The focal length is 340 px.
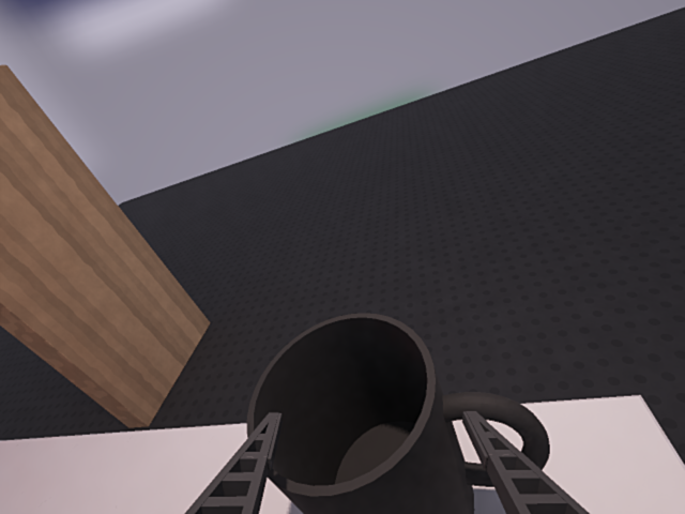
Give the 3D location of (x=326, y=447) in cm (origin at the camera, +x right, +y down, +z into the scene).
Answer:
(-0.9, 11.2, 20.1)

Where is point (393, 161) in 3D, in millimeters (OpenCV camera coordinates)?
(391, -737, 2628)

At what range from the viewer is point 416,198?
1.992 m

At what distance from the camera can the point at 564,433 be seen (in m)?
0.188

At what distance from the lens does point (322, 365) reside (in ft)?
0.612

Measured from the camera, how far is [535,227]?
1.415m

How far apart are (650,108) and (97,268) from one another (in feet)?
9.143

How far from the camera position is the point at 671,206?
1246 mm

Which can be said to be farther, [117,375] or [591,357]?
[117,375]

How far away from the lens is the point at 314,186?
279.1 cm

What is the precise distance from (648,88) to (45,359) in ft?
10.788

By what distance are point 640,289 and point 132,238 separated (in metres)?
1.780

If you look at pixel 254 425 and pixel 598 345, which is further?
pixel 598 345

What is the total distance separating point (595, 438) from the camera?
18.1cm

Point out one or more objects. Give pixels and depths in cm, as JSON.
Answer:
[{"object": "mug", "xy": [367, 414], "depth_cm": 21.7}]

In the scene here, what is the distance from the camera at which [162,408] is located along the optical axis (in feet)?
4.354

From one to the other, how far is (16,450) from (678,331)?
51.74 inches

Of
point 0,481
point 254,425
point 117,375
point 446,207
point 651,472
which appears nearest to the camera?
point 254,425
